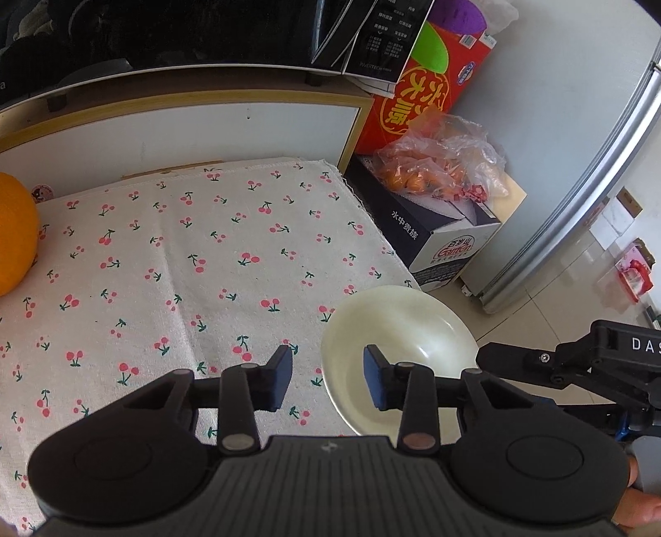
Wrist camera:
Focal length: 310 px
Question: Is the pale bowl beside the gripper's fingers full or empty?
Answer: It looks empty

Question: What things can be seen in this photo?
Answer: A black gripper, a pale bowl, a cherry-print cloth, part of an orange round object, a black appliance, a red box, a dark box and a clear plastic bag are in view.

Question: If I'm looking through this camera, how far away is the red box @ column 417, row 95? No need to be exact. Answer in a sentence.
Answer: The red box @ column 417, row 95 is at a depth of 466 mm.

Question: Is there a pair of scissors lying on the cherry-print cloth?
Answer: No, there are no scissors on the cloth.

